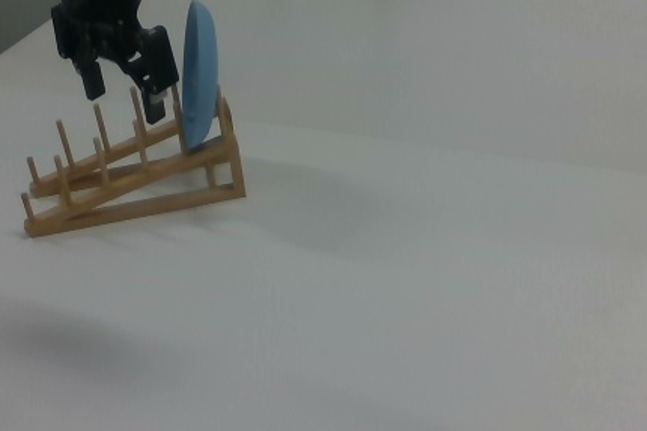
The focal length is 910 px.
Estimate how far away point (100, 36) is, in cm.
88.8
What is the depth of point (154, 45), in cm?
85.0
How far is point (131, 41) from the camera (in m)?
0.864
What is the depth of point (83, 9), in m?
0.842
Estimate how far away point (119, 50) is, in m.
0.875
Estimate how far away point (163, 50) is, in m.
0.860
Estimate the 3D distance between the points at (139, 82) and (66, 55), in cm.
10.9
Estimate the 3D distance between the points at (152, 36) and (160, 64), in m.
0.027
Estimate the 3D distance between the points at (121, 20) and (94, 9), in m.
0.028
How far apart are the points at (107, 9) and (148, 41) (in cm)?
4.7
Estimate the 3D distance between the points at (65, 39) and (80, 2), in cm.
10.2
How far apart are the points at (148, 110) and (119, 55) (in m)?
0.063
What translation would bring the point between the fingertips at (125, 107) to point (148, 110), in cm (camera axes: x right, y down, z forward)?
2.8, 0.6, -4.5
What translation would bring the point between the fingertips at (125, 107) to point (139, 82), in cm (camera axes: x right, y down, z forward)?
2.1, -2.1, -6.2
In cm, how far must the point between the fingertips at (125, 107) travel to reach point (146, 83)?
7.3
